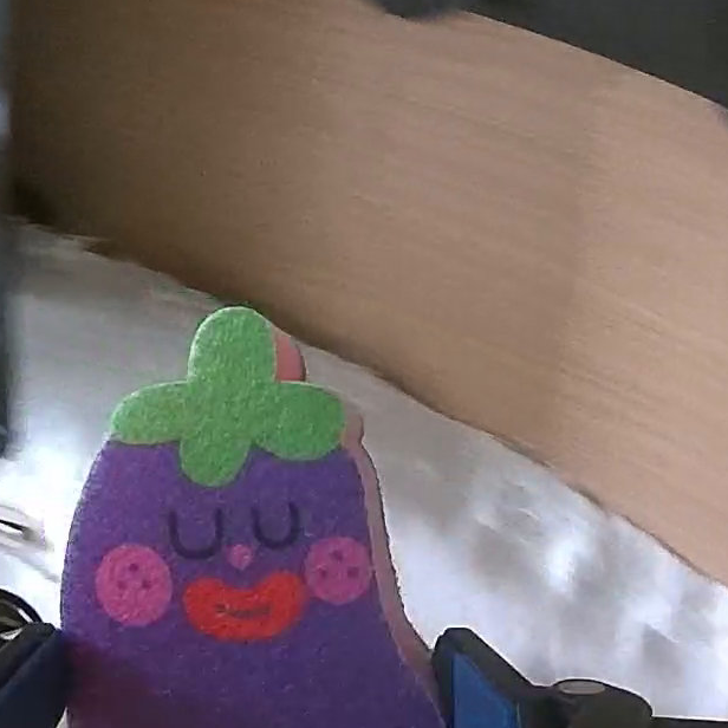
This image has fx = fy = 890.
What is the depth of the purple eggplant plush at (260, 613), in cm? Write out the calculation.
Physical size ≈ 4.9 cm
Opposite edges: (74, 664), (393, 577)
Apparent size = √((393 − 74)² + (664 − 577)²) = 331 px
Distance = focal length × physical size ÷ apparent size = 890 × 4.9 ÷ 331 = 13.2 cm
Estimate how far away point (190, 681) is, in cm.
12.5
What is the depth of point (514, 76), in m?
0.336
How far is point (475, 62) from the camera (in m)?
0.344
